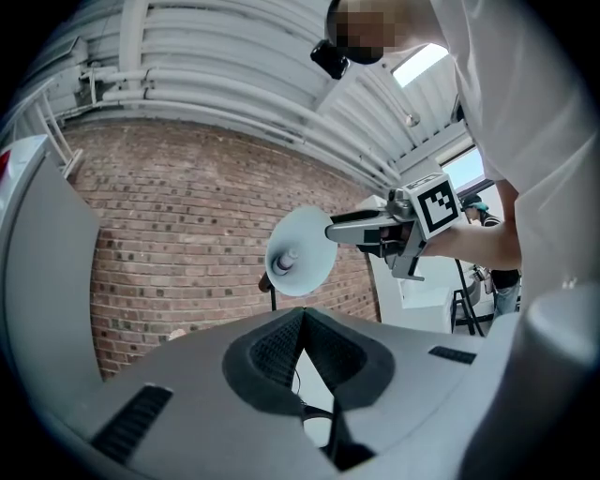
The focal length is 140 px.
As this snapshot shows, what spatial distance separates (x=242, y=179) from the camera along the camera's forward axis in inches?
37.97

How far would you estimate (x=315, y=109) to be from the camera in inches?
48.48

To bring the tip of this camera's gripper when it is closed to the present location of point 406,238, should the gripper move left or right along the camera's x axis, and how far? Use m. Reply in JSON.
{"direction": "right", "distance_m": 0.139}

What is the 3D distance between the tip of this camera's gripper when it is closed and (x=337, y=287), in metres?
1.099

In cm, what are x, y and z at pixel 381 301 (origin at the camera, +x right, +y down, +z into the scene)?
(84.4, 67.3, 128.7)

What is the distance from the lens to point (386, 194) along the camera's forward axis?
2.565m

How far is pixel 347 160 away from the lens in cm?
181.2

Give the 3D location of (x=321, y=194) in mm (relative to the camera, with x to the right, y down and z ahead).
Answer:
(213, -436, 1399)

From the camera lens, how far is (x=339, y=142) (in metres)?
1.623

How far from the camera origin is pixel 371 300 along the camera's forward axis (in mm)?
1289

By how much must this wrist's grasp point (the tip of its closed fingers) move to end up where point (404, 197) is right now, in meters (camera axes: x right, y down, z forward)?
(0.157, -0.116, 0.080)

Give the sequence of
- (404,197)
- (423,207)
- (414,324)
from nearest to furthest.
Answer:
1. (423,207)
2. (404,197)
3. (414,324)

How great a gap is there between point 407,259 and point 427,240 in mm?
57

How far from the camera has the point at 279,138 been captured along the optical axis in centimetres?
130.6

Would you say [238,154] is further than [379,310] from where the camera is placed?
No

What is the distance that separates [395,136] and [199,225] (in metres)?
2.760

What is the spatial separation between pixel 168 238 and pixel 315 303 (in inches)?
39.28

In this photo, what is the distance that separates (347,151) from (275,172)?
45.73 inches

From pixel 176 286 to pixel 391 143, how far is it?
304.9 centimetres

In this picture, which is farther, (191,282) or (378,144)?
(378,144)

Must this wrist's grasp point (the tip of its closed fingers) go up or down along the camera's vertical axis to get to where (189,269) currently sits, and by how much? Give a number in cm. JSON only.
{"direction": "down", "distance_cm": 11.5}

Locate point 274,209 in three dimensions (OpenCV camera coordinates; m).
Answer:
(-0.192, -0.205, 1.026)

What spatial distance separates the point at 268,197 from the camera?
103.7cm

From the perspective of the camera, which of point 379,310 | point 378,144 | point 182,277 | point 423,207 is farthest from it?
point 378,144

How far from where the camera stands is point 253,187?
0.994 m

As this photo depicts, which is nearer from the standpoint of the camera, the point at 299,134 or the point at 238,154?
the point at 238,154

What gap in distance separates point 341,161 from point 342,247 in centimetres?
122.5
